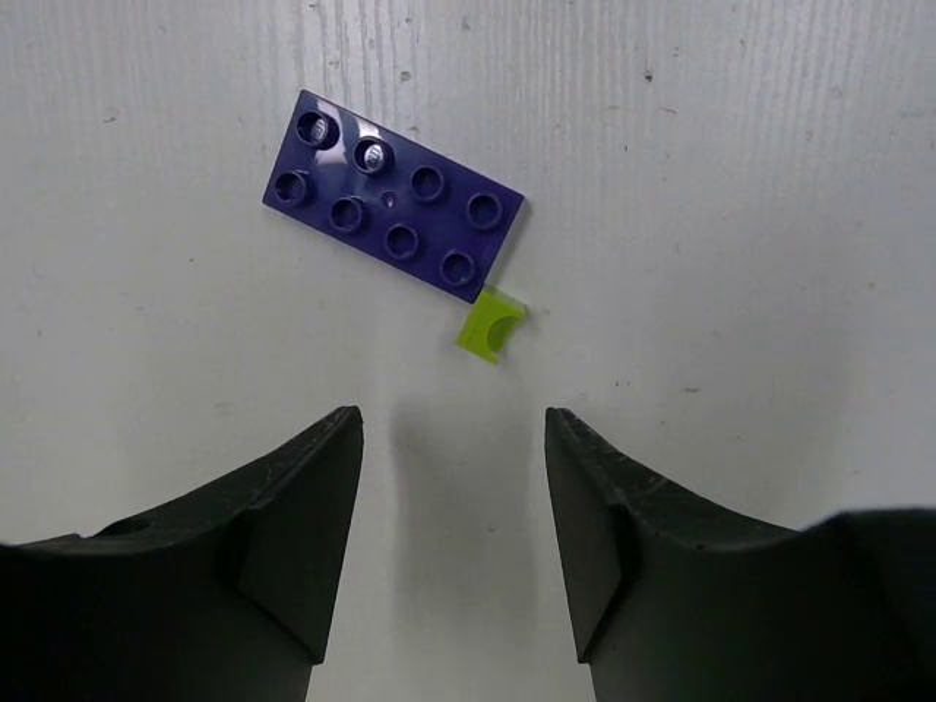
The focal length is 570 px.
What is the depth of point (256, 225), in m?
0.162
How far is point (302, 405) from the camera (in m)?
0.174
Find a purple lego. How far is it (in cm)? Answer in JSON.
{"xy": [353, 179], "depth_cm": 14.8}
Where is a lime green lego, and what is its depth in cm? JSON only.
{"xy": [495, 313], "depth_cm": 14.8}
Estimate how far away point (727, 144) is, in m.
0.145
